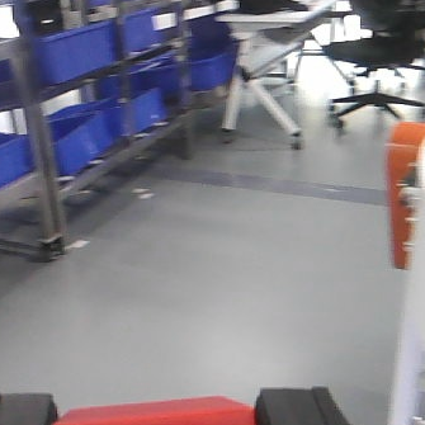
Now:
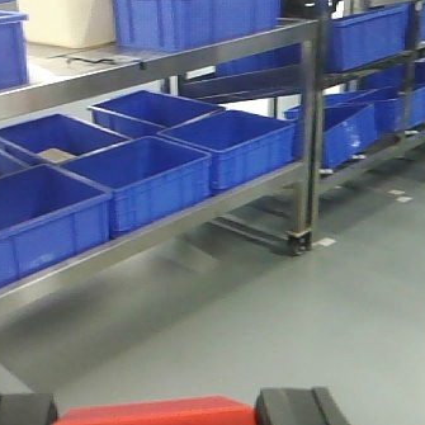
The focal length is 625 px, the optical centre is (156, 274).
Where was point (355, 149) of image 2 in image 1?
[93, 154]
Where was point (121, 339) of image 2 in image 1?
out of view
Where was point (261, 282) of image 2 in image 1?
[18, 290]
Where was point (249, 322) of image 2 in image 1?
[6, 330]
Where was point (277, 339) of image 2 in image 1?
[33, 340]
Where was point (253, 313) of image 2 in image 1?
[9, 321]
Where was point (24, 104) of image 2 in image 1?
out of view
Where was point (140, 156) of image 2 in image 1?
out of view
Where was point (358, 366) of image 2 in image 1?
[106, 349]
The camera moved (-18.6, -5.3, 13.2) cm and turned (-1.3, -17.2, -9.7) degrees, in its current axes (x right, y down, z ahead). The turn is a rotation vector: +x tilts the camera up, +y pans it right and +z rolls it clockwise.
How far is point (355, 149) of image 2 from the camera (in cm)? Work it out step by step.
In image 1: (93, 154)
Lens distortion: small
Corrected for the turn = (93, 154) rotated by (1.3, 17.2, 9.7) degrees = (305, 144)
Disparity in x = 305 − 355 = -50 px
Pixels from centre = 305 − 156 = 149 px
Depth = (focal length × move right − pixels from centre × move ahead) ÷ disparity = (625 × (-18.6) − 149 × 13.2) ÷ (-50) = (-11625 − 1966.8) ÷ (-50) = -13591.8 ÷ (-50) = 271.8 cm
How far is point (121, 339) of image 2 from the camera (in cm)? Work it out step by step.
In image 1: out of view, so can't triangulate
Estimated depth ≈ 202.6 cm
